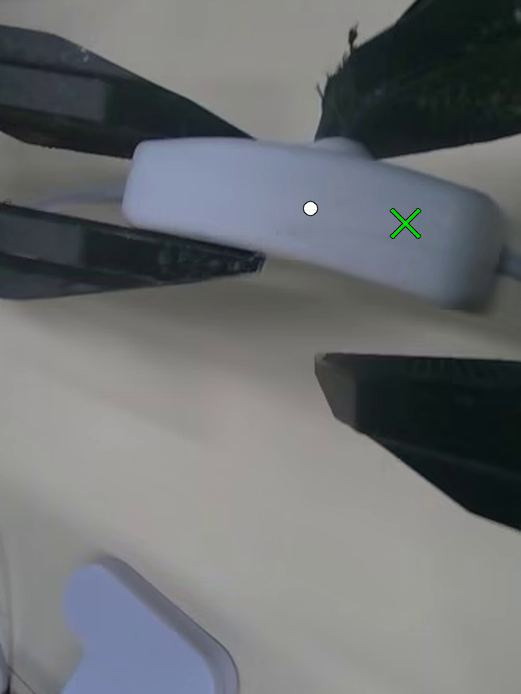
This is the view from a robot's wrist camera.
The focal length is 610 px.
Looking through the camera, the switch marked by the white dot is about 3 inches away.
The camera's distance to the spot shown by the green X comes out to 3 inches.
